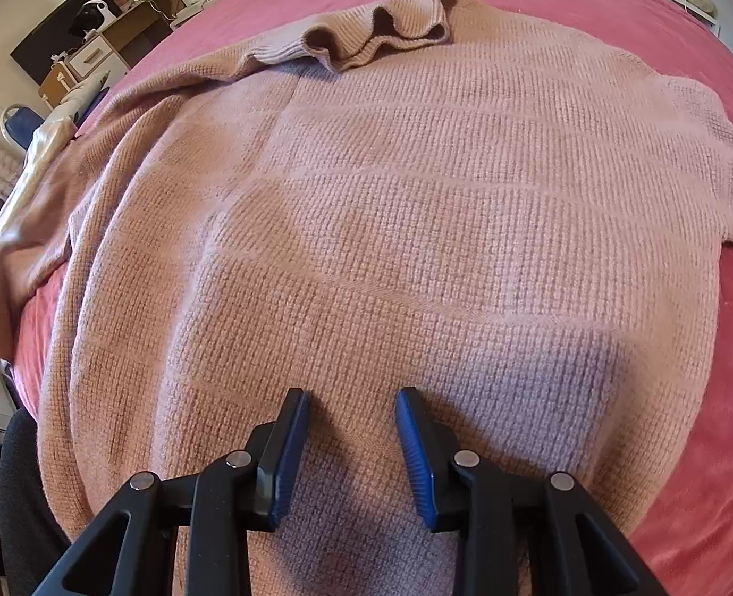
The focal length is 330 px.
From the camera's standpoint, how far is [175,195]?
0.163m

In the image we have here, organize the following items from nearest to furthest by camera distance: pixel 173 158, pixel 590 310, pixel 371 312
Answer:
pixel 590 310, pixel 371 312, pixel 173 158

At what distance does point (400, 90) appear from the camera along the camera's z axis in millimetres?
150

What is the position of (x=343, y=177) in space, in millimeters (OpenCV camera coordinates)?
(-10, -53, 138)

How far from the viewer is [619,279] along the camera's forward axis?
85mm

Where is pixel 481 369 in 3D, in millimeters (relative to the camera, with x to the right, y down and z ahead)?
(37, 23, 99)

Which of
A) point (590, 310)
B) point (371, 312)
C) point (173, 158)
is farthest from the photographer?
point (173, 158)

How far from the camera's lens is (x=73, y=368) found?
0.123 metres

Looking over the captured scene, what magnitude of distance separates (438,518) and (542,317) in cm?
6.6

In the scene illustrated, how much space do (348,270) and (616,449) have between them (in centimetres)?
11.9

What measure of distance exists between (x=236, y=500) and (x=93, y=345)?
0.134 metres

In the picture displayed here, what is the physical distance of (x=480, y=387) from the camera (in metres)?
0.098

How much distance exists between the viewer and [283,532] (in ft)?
0.321

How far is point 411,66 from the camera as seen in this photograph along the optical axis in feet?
0.507

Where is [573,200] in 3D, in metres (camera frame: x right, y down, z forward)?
(0.078, -0.037, 0.102)

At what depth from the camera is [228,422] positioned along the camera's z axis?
0.372ft

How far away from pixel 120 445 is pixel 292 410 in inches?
4.45

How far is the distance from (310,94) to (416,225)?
0.120 m

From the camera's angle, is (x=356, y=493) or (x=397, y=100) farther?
(x=397, y=100)

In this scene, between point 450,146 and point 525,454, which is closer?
point 525,454

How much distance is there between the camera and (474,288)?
0.354 ft

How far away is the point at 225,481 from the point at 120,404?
11.0cm
